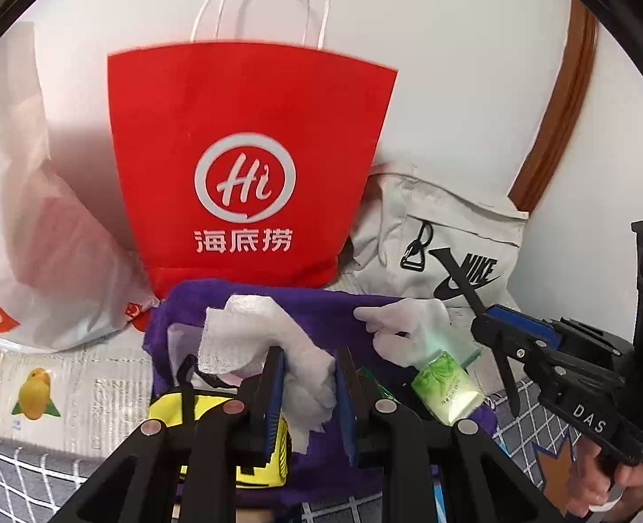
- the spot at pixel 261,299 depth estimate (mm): 135
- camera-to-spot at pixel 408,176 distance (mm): 301
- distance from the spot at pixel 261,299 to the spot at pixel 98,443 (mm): 232
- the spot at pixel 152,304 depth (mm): 276
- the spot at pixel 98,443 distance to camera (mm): 145
